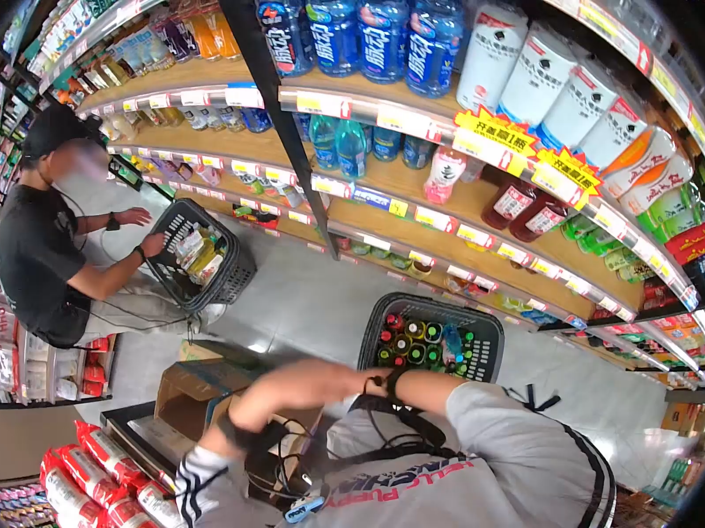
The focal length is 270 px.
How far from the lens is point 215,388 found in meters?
0.70

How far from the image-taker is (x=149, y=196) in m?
1.62

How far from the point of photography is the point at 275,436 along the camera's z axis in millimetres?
649

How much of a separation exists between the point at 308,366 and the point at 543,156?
456 millimetres

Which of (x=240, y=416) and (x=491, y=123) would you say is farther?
(x=491, y=123)

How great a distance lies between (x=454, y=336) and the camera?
1.06m

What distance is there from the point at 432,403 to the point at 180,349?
1.26 meters

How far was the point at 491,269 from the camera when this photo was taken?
891mm

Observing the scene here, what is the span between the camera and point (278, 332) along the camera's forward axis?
1376mm

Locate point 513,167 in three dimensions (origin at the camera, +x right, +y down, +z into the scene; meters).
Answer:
(0.250, -0.151, 0.347)

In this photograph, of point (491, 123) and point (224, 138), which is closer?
point (491, 123)

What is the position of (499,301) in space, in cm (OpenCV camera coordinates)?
(74.0, 18.1, 120.8)

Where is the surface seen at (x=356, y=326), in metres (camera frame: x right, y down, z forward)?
(0.023, 0.319, 1.358)

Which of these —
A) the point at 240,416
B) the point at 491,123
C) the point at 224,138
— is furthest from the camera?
the point at 224,138

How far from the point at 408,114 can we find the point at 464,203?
337 mm

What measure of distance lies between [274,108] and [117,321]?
3.609 feet

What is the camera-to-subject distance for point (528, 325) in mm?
1248

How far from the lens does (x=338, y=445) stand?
1.552ft

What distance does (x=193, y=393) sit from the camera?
2.112 ft

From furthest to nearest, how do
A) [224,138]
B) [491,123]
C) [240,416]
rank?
[224,138], [491,123], [240,416]

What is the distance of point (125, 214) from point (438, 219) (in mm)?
1209

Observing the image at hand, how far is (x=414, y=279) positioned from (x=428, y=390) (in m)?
0.91
